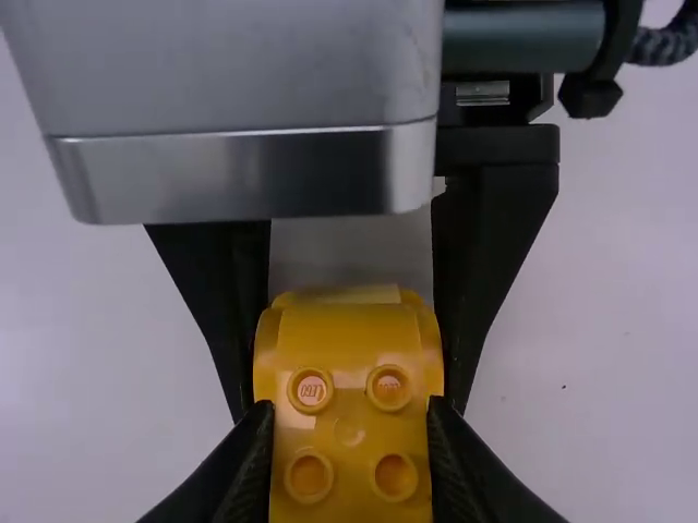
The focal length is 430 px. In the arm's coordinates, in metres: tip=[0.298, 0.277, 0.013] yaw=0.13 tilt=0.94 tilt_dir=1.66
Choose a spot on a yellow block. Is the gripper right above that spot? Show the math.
Yellow block: pixel (350, 364)
Going straight down, the gripper lands at: (353, 423)
Offset right in the picture ≈ -0.002 m
Offset up in the picture ≈ 0.010 m
Picture right, in the arm's axes = (cos(yaw), sin(yaw)) = (cos(0.13), sin(0.13)) = (0.992, 0.130)
Picture up, in the arm's axes = (-sin(yaw), cos(yaw)) = (-0.130, 0.992)
Move = offset right × picture right + offset up × picture up = -0.002 × (0.992, 0.130) + 0.010 × (-0.130, 0.992) = (-0.003, 0.010) m
Goal = tip + move = (0.298, 0.277) + (-0.003, 0.010) = (0.295, 0.287) m
Distance to move = √((-0.003)² + 0.010²) = 0.010 m
Lined up (within 0.02 m)? 0.010 < 0.02, so yes
